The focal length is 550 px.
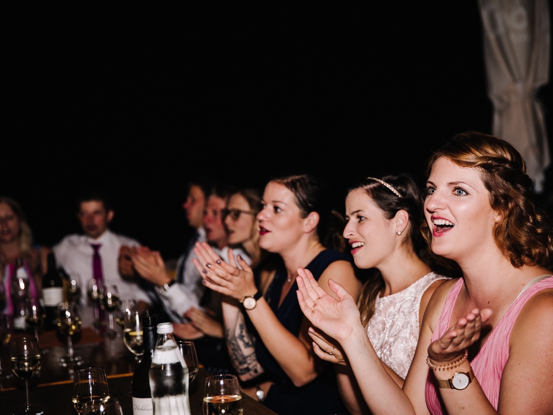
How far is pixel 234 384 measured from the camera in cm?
132

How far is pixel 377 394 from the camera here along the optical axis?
1665 mm

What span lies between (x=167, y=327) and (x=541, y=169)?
394 cm

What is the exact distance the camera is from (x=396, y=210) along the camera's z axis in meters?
2.34

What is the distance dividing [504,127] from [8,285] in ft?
13.4

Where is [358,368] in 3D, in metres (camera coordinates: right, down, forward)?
(0.25, 0.48, 1.64)

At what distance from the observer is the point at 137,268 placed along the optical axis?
3240mm

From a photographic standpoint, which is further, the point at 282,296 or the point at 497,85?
the point at 497,85

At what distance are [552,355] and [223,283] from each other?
1270mm

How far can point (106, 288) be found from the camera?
3.00m

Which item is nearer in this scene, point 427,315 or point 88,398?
point 88,398

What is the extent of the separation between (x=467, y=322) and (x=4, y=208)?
14.0ft

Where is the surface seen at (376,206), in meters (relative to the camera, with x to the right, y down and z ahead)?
(0.43, -0.01, 2.33)

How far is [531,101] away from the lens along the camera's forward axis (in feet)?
13.9

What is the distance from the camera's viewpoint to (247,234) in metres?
3.93

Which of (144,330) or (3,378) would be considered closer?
(144,330)

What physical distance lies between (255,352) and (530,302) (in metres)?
1.43

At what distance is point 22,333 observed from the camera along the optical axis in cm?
315

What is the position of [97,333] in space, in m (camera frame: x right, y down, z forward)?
(-1.00, 0.70, 3.07)

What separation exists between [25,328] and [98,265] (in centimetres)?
170

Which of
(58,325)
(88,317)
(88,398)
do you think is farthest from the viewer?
(88,317)

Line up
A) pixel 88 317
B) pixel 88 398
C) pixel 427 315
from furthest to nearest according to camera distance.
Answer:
pixel 88 317, pixel 427 315, pixel 88 398

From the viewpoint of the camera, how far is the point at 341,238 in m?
2.93
